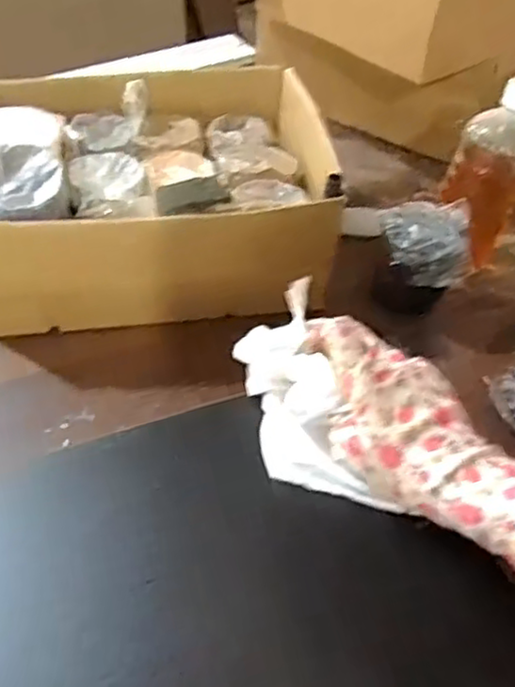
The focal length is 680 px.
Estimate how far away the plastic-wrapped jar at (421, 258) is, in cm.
60.7
